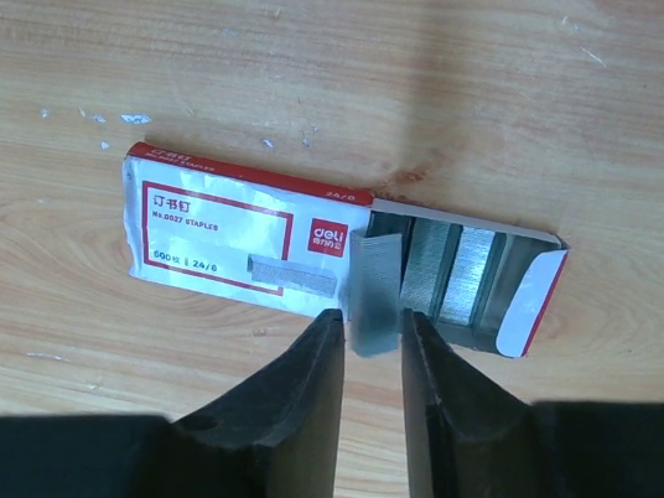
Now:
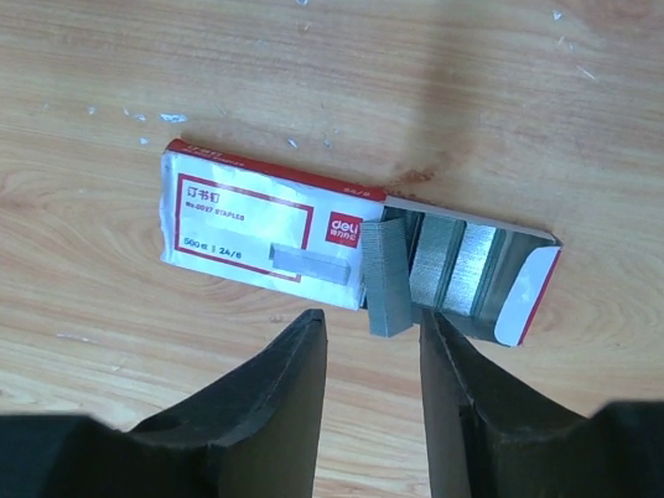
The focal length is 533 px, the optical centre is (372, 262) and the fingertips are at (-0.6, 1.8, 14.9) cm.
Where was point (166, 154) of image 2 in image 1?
[128, 160]
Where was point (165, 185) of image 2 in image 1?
[128, 194]
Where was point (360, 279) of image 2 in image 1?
[348, 290]
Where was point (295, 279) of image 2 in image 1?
[277, 292]
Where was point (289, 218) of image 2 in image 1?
[267, 227]
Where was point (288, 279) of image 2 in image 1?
[269, 292]
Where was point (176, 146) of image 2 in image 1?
[139, 151]
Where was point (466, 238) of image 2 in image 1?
[463, 242]
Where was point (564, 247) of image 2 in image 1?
[570, 249]
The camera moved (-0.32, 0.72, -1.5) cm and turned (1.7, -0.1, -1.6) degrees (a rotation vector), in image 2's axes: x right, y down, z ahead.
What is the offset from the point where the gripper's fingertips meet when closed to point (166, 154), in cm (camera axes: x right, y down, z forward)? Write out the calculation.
Match in image 1: (128, 160)
Lens distortion: small
With the camera's turn undone = (128, 160) rotated by (-1.7, 0.1, 1.6) degrees = (133, 170)
Shift in x = 133 − 166 = -33 px
Pixels from centre = 133 − 372 = -239 px
Depth = (focal length × move right − pixels from centre × move ahead) ÷ shift = (533 × (-0.32) − (-239) × (-1.5)) ÷ (-33) = (-170.56 − 358.5) ÷ (-33) = -529.06 ÷ (-33) = 16.0 cm
Right of the camera = (x − centre x) × depth ÷ focal length = (166 − 372) × 16.0 ÷ 533 = -6.2 cm
Down from the camera = (y − centre y) × depth ÷ focal length = (154 − 262) × 16.0 ÷ 533 = -3.2 cm
From the fingertips = (right, down, depth) − fingertips = (-6.2, -3.2, 16.0) − (-0.6, 1.8, 14.9) = (-5.6, -5.0, 1.1) cm
Would the fingertips close on that exact spot? no
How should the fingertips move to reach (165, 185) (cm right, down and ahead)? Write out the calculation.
Match in image 1: (128, 194)
Lens distortion: small
With the camera's turn undone = (128, 194) rotated by (-1.7, 0.1, 1.6) degrees = (132, 203)
Shift in x = 132 − 165 = -33 px
Pixels from centre = 132 − 372 = -240 px
Depth = (focal length × move right − pixels from centre × move ahead) ÷ shift = (533 × (-0.32) − (-240) × (-1.5)) ÷ (-33) = (-170.56 − 360) ÷ (-33) = -530.56 ÷ (-33) = 16.1 cm
Right of the camera = (x − centre x) × depth ÷ focal length = (165 − 372) × 16.1 ÷ 533 = -6.3 cm
Down from the camera = (y − centre y) × depth ÷ focal length = (185 − 262) × 16.1 ÷ 533 = -2.3 cm
From the fingertips = (right, down, depth) − fingertips = (-6.3, -2.3, 16.1) − (-0.6, 1.8, 14.9) = (-5.7, -4.1, 1.2) cm
Would the fingertips close on that exact spot? no
